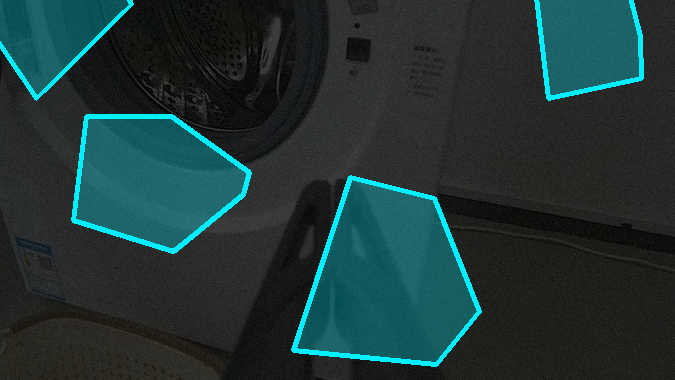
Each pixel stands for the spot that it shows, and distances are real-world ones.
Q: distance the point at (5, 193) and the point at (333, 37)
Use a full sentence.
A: As the crow flies, the point at (5, 193) to the point at (333, 37) is 0.536m.
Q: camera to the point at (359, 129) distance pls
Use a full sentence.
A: From the viewpoint of this photo, the point at (359, 129) is 0.501m away.
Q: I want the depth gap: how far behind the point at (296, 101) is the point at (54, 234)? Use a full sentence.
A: From the camera, the point at (54, 234) is more distant than the point at (296, 101) by 0.181m.
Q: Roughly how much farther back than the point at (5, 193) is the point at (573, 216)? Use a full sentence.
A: In this image, the point at (573, 216) is behind the point at (5, 193) by roughly 0.361m.
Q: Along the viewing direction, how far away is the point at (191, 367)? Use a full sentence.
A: In this image, the depth of the point at (191, 367) is roughly 0.561m.
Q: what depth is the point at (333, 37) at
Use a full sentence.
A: From the lens, the point at (333, 37) is about 0.465m away.
